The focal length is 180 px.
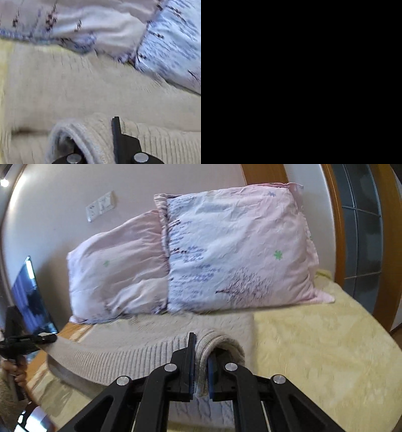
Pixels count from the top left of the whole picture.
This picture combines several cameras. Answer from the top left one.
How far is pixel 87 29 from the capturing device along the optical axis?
34.0 centimetres

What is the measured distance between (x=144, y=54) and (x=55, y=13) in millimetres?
238

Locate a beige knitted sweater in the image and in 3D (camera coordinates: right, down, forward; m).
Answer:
[96, 90], at (-0.006, 0.014, 0.314)

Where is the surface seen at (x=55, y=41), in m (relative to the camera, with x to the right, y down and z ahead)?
(-0.090, -0.081, 0.348)

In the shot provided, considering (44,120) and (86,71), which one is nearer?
(44,120)

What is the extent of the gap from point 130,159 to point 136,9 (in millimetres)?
362

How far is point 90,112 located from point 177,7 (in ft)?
1.145

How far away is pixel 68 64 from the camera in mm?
318

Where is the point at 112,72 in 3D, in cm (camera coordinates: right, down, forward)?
(2.6, -2.1, 38.2)

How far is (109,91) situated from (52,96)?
0.115 metres

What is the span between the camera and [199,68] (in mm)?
477

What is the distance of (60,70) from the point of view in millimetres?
299

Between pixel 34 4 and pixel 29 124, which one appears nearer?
pixel 29 124

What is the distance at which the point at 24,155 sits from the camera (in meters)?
0.167

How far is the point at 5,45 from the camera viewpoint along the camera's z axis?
288mm

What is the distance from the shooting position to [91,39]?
35.6 centimetres

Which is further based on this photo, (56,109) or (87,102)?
(87,102)

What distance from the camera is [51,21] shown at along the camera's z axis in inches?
12.06
